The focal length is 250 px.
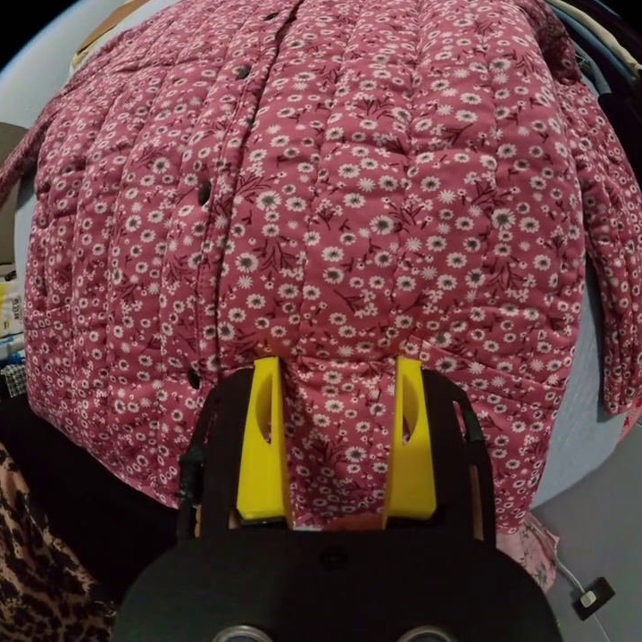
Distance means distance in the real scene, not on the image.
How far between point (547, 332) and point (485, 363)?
49mm

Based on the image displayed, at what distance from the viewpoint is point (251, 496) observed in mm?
56

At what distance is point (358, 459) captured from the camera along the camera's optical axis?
0.150 metres

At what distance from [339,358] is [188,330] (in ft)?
0.320

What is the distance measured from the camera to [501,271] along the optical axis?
122 millimetres

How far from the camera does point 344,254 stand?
0.139 meters

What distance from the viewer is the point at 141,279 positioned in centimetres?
14.9

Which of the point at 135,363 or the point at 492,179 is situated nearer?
the point at 492,179

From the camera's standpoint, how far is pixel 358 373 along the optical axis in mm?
149

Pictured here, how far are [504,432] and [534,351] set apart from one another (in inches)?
2.39

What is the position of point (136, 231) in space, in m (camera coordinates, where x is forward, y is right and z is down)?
(0.145, -0.130, -0.068)

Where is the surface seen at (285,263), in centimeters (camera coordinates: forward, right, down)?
(14.2, -2.1, -3.3)

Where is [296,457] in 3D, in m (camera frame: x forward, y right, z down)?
(0.154, -0.018, 0.093)

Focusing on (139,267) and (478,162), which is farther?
(139,267)

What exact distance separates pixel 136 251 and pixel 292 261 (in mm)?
115

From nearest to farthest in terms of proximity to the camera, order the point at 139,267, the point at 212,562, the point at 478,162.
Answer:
the point at 212,562
the point at 478,162
the point at 139,267

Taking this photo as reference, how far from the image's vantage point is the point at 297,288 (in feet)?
0.480

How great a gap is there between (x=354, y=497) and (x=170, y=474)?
156 mm

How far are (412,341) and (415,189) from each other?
9.3cm

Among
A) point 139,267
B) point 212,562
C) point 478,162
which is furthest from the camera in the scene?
point 139,267

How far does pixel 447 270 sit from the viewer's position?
13.4 cm

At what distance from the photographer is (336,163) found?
13.3 centimetres
